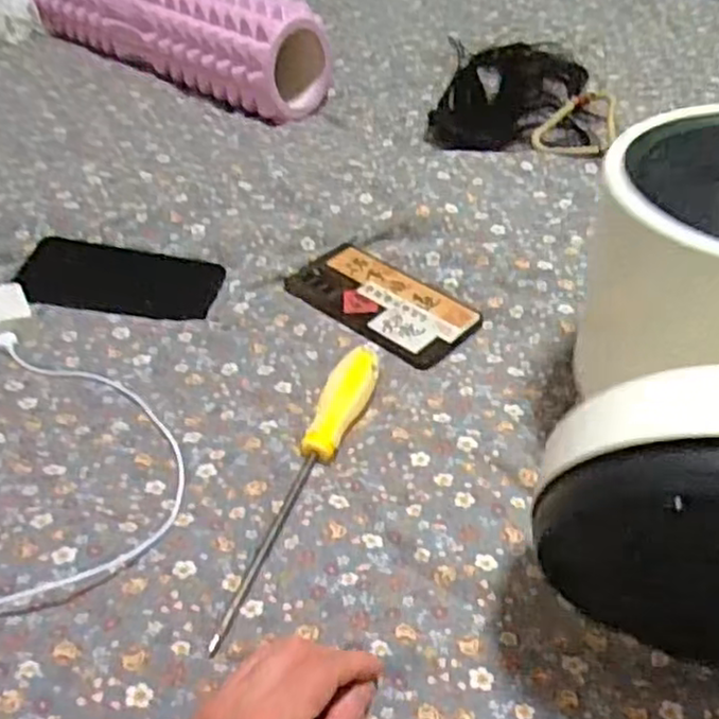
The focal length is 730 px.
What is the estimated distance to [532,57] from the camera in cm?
90.7

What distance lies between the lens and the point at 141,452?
19.71 inches

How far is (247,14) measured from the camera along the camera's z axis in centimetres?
85.7

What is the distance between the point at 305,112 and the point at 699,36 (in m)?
0.56

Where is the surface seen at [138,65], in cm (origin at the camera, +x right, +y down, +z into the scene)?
(-26.5, -35.5, 98.7)

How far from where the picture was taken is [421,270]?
0.63 metres

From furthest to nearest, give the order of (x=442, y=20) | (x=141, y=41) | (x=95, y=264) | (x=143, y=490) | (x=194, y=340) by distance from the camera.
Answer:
(x=442, y=20) → (x=141, y=41) → (x=95, y=264) → (x=194, y=340) → (x=143, y=490)

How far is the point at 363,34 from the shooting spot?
41.45 inches

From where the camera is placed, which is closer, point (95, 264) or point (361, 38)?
point (95, 264)

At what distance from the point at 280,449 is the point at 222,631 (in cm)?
13.3

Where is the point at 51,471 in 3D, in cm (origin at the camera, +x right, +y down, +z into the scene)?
(-19.3, 7.3, 48.6)

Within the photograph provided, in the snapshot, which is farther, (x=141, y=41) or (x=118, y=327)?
(x=141, y=41)

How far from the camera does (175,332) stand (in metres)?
0.60

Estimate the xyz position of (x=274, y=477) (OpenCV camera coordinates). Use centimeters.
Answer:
(-5.3, 7.5, 46.6)

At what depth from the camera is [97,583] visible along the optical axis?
1.325 feet

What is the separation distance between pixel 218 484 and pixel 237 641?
0.11m

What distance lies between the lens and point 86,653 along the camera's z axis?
14.63 inches

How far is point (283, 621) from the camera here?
0.39 meters

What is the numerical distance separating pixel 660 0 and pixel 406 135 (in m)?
0.55

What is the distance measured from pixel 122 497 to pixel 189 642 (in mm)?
119

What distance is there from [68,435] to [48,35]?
73.3cm

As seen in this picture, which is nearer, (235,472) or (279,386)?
(235,472)

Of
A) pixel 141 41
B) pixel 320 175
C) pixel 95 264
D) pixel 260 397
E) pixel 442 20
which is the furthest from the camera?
pixel 442 20
